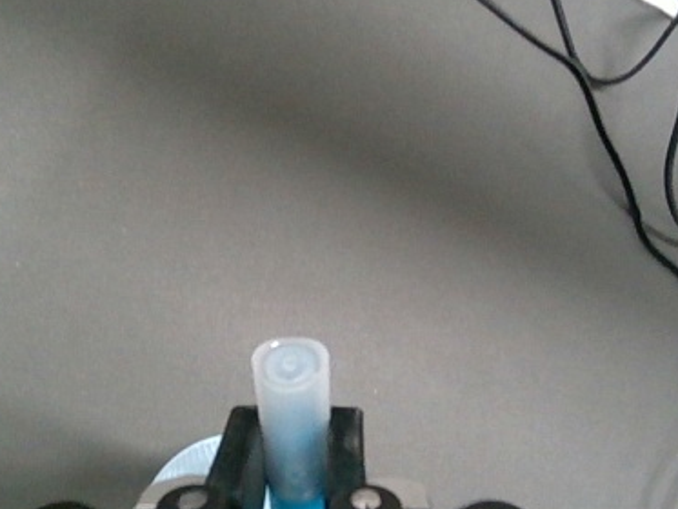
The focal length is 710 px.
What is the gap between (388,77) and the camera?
0.390 metres

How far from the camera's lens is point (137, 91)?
34.9 cm

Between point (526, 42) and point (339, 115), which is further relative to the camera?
point (526, 42)

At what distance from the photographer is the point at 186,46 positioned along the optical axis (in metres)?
0.360

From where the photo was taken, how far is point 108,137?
13.46 inches

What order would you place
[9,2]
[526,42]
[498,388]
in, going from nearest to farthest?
[9,2], [498,388], [526,42]

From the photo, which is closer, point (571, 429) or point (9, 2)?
point (9, 2)

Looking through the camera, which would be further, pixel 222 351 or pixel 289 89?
pixel 289 89

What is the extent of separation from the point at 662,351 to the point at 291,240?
0.228 metres

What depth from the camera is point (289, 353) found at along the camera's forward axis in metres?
0.145

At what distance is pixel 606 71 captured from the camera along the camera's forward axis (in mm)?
433

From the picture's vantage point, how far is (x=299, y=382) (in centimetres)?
14.3

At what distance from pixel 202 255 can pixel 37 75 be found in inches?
4.71

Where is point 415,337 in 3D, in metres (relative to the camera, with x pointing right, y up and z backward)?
(0.040, -0.043, -0.372)

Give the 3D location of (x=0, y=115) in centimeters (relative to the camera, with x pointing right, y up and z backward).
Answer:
(-16.2, 6.6, -32.9)

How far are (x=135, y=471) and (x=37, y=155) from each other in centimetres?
15.5

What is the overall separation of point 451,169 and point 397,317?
0.089 metres

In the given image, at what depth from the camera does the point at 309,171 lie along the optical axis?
1.211ft

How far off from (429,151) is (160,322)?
17.1 centimetres

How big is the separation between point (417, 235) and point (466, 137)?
6.6 centimetres

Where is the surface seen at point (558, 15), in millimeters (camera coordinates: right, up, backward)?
(136, 148, -429)

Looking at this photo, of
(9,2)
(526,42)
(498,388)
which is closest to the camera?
(9,2)

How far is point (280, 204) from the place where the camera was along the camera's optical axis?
362mm
